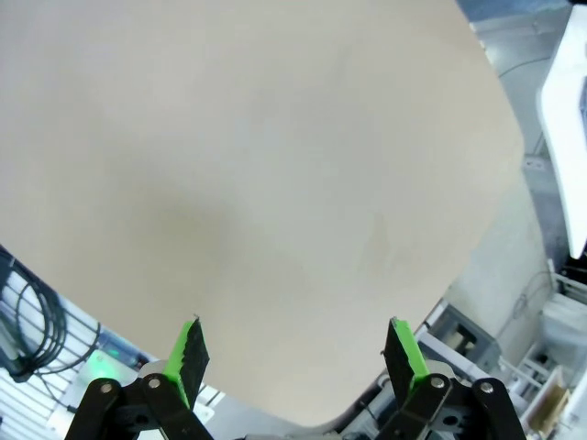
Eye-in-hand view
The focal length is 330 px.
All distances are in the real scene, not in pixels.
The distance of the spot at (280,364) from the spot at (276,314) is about 7 cm.
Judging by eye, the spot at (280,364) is 39 cm from the camera.
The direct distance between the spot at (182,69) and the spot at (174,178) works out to 10 cm.
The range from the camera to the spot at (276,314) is 36 cm.
